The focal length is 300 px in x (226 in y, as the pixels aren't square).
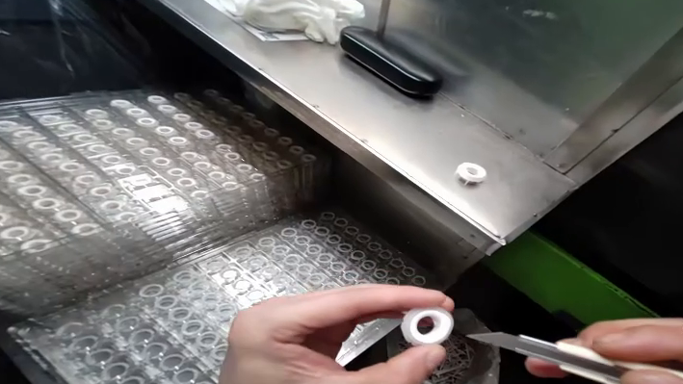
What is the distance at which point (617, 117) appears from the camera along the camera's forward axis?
0.730 ft

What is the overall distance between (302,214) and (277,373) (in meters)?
0.55

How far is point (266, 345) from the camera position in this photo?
0.389ft

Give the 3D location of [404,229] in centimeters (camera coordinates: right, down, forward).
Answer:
(11.9, 9.3, 58.5)

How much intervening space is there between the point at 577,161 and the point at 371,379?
29.7 cm

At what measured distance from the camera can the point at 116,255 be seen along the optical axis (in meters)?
0.49

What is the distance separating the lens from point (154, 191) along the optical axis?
0.53 meters

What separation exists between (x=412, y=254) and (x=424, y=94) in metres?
0.36

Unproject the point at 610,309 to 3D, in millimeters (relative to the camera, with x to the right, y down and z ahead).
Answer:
(478, 267, 394)

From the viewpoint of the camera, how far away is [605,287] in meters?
0.39

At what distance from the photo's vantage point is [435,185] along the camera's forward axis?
0.24 meters

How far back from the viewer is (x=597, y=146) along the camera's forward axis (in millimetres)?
238

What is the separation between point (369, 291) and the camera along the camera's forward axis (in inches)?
5.10

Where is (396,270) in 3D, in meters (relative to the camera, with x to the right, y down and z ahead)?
(0.101, 0.200, 0.569)

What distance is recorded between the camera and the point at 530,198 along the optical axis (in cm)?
24.6

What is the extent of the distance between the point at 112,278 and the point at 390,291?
0.54 m
